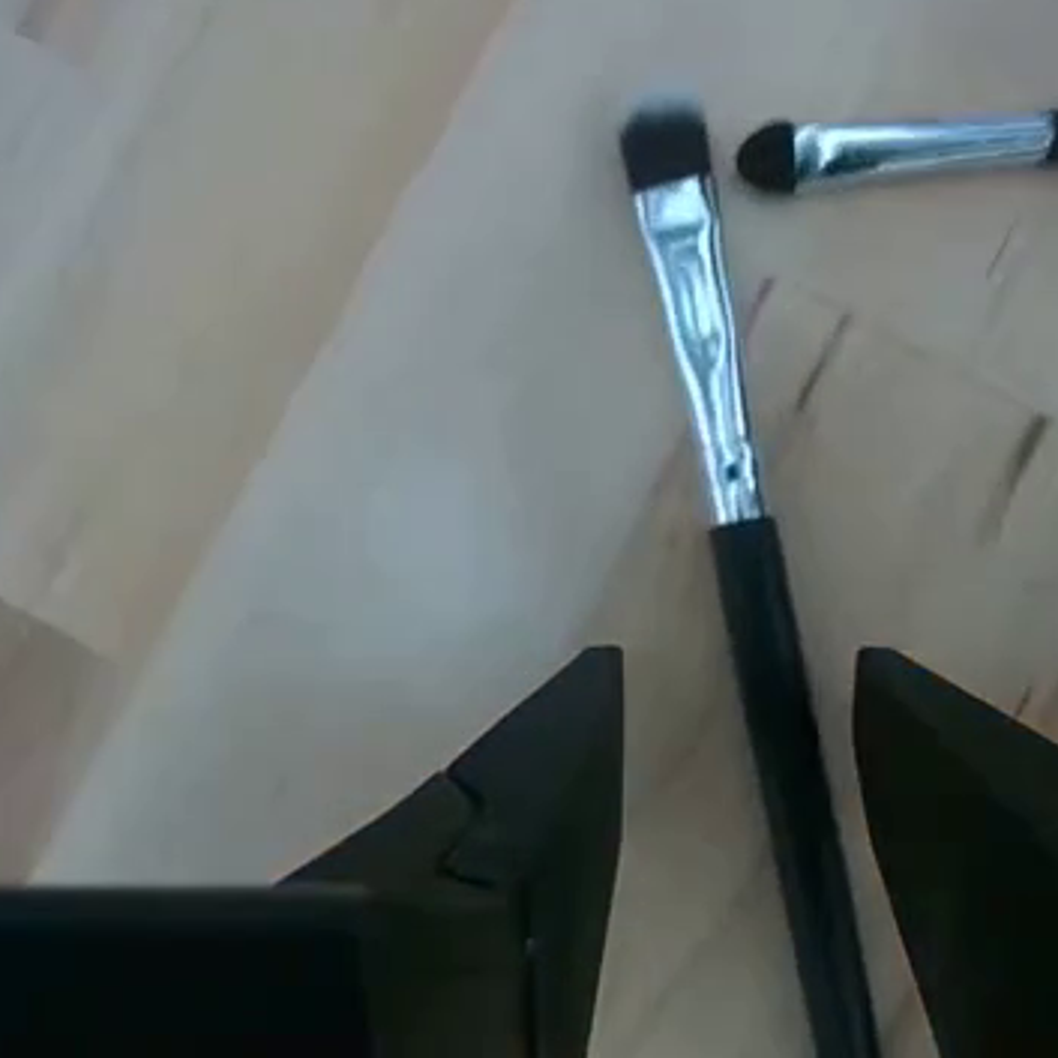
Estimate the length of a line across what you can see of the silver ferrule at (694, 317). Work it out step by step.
Real span ≈ 4.1 cm
Edges: (672, 184), (729, 524)
Span in the image = √((729 - 672)² + (524 - 184)²) = 345 px
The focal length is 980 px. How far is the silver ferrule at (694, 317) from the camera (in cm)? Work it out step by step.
Distance = focal length × real span / span in the image = 980 × 4.1 / 345 = 11.6 cm
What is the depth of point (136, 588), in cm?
11.4
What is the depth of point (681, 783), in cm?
11.3
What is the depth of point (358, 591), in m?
0.114
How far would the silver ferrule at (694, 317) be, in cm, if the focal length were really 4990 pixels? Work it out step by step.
Distance = focal length × real span / span in the image = 4990 × 4.1 / 345 = 59.3 cm
